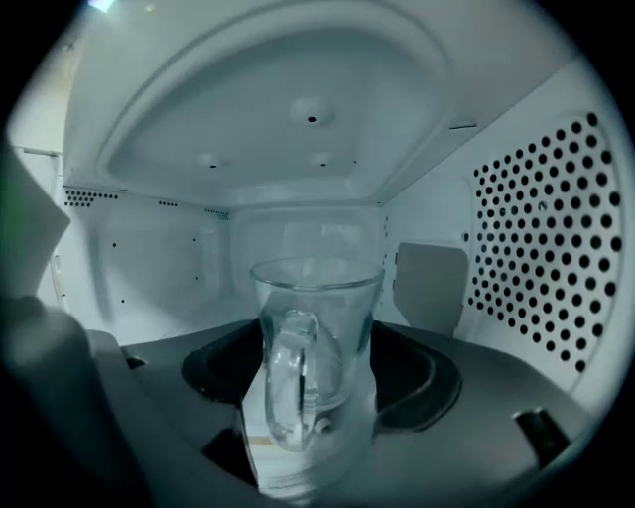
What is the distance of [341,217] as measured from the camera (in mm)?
3170

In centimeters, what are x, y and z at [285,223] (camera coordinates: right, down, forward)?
(-77.1, -65.2, 342.8)

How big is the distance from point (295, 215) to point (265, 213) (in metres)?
0.780

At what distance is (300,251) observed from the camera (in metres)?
3.420

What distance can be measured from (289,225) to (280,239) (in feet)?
1.299

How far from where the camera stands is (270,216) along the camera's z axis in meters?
3.483

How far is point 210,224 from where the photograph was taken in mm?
3164

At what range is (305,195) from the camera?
10.161ft

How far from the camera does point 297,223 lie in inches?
132.82

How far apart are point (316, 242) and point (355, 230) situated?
907 millimetres

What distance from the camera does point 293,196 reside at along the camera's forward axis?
3.152 m

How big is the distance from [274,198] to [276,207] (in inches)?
9.87

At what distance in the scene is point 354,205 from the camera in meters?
3.068

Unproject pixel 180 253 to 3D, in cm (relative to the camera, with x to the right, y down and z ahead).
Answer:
(-277.4, 3.9, 238.6)
